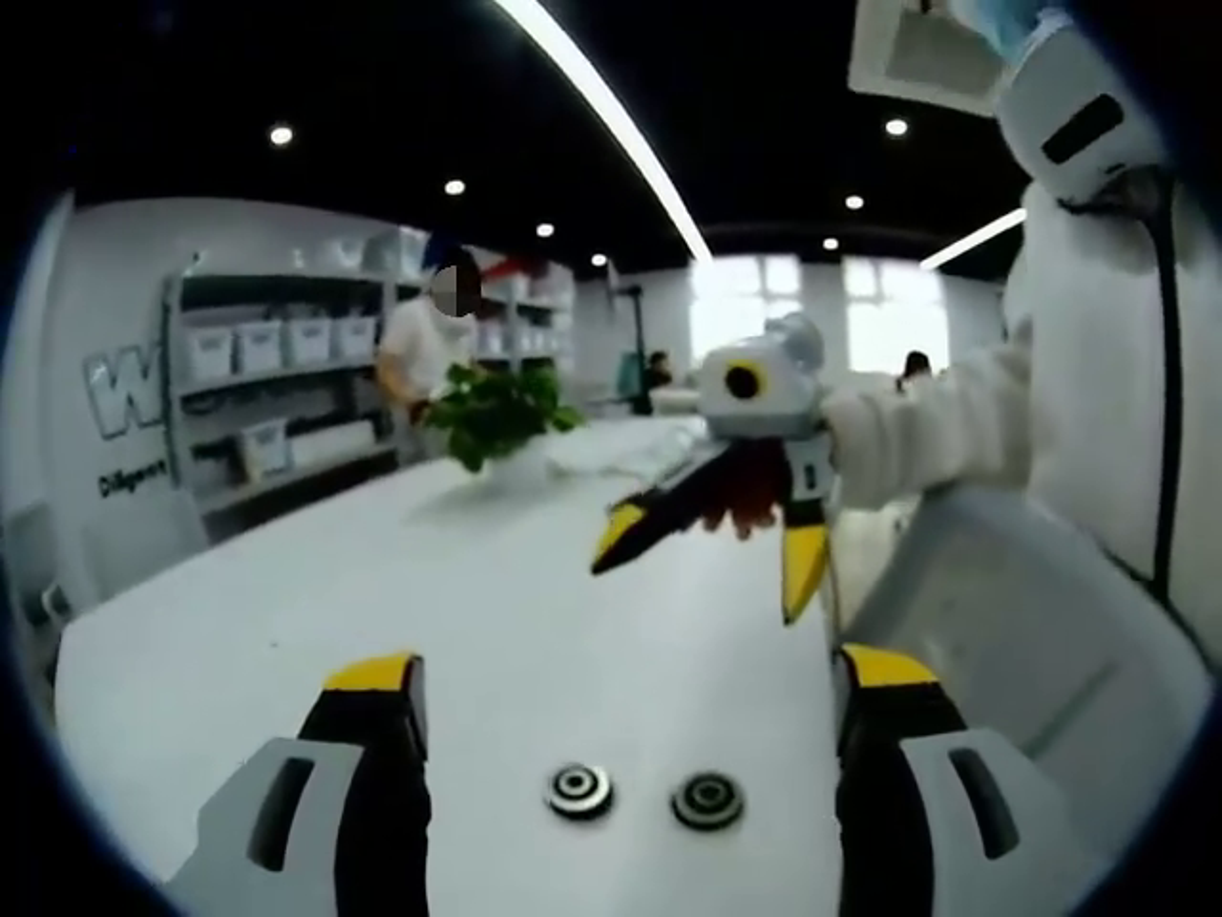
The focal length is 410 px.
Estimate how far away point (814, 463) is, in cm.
23.5
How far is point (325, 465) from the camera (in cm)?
191.1
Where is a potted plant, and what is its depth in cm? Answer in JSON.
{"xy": [493, 415], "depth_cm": 80.8}
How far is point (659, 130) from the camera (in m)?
2.41
